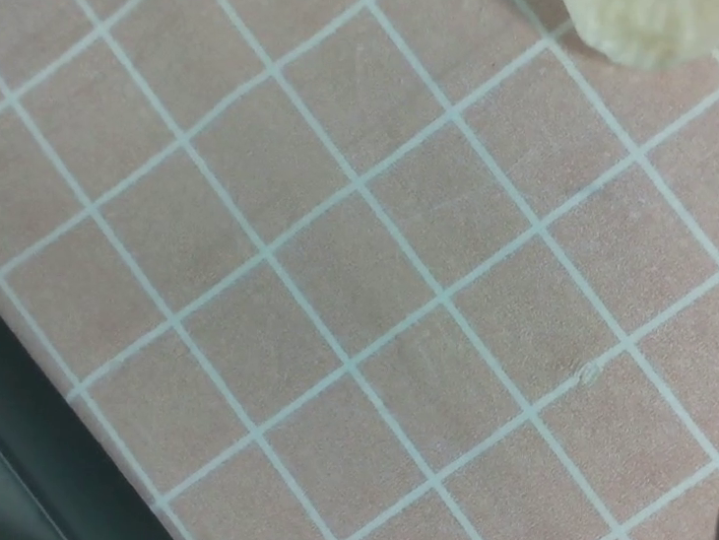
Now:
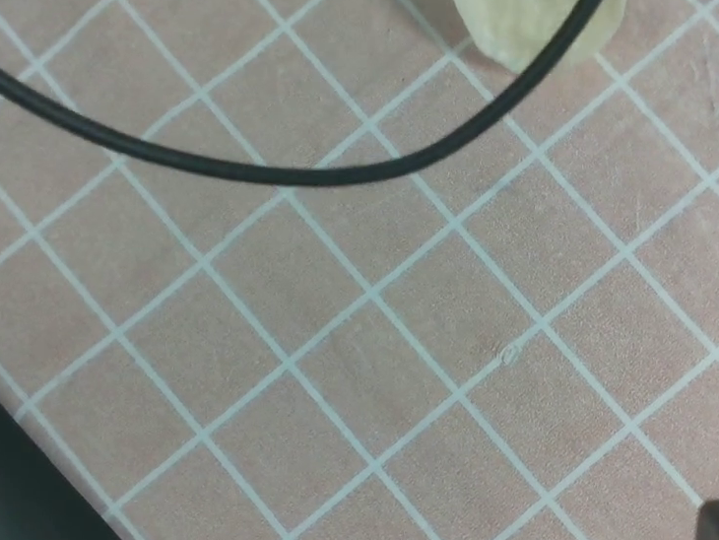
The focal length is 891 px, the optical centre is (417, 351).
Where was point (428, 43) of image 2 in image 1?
[524, 26]
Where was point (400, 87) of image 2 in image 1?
[490, 71]
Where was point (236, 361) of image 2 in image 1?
[295, 360]
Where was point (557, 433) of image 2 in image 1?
[634, 463]
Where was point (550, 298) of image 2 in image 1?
[638, 315]
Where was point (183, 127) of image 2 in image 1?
[253, 106]
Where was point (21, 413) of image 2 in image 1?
[71, 396]
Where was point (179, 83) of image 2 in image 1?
[251, 57]
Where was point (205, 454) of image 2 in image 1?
[257, 454]
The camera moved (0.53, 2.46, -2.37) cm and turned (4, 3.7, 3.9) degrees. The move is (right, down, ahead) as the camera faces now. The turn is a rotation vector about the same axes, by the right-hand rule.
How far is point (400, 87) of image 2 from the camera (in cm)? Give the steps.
In image 1: (490, 71)
Lens distortion: small
Without the rotation = (490, 71) rotated by (-4, -3.7, -3.9) degrees = (415, 136)
Disparity in y = 136 - 87 = 49 px
Pixels from centre = 136 - 351 = -215 px
Depth = (focal length * move down - pixels from centre * move ahead) / disparity = (891 * 2.46 - (-215) * (-2.37)) / 49 = (2191.86 - 509.55) / 49 = 1682.31 / 49 = 34.3 cm
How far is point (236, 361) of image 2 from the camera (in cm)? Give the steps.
In image 1: (295, 360)
Lens distortion: small
Without the rotation = (295, 360) rotated by (-4, -3.7, -3.9) degrees = (238, 433)
Disparity in y = 433 - 361 = 72 px
Pixels from centre = 433 - 351 = 82 px
Depth = (focal length * move down - pixels from centre * move ahead) / disparity = (891 * 2.46 - 82 * (-2.37)) / 72 = (2191.86 - (-194.34)) / 72 = 2386.2 / 72 = 33.1 cm
